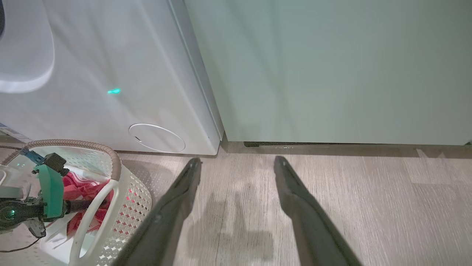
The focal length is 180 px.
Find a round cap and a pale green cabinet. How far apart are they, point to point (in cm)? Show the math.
Round cap: at (157, 137), depth ~ 36.3 cm
Pale green cabinet: at (332, 73), depth ~ 19.8 cm
Difference across the image ~ 27.6 cm
Depth difference = 36.3 - 19.8 = 16.5 cm
Straight-line distance = sqrt(difference across the image**2 + depth difference**2) = sqrt(27.6**2 + 16.5**2) = 32.2 cm
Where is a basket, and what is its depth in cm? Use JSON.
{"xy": [122, 192], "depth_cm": 27.9}
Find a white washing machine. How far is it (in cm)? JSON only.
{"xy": [110, 55], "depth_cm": 20.4}
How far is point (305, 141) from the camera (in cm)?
31.9
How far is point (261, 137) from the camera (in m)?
0.323
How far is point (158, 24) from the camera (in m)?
0.174
